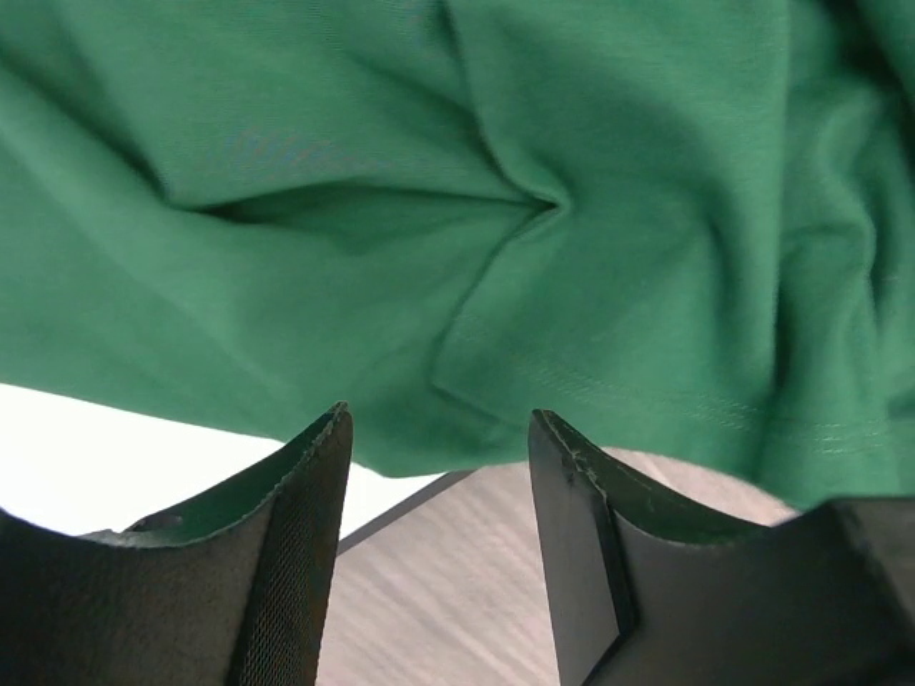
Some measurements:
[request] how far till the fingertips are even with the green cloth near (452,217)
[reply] 0.056 m from the fingertips.
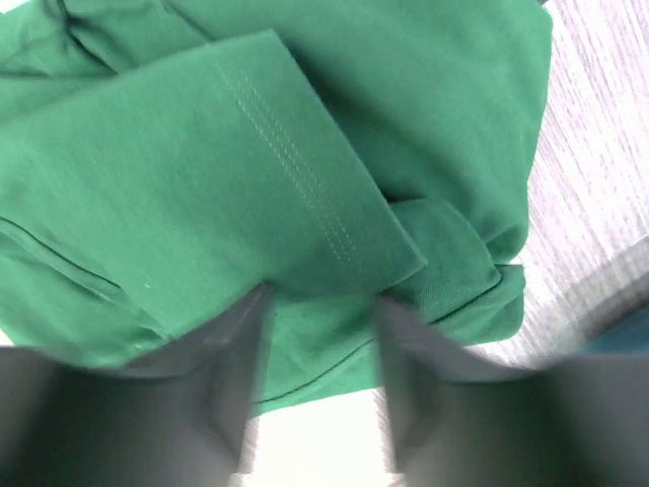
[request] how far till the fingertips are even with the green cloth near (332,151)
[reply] 0.019 m from the fingertips.
